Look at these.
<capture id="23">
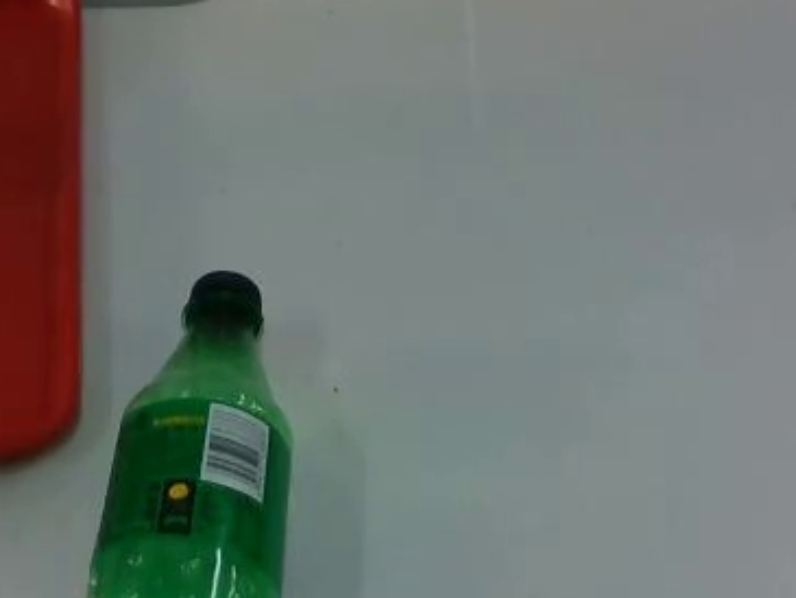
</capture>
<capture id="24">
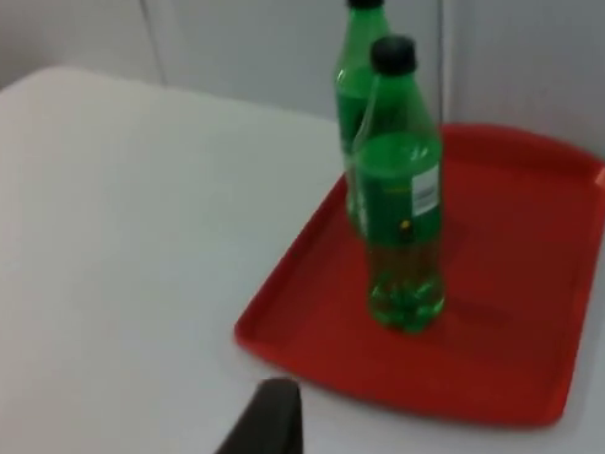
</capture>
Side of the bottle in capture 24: right.
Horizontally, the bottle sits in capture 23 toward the left.
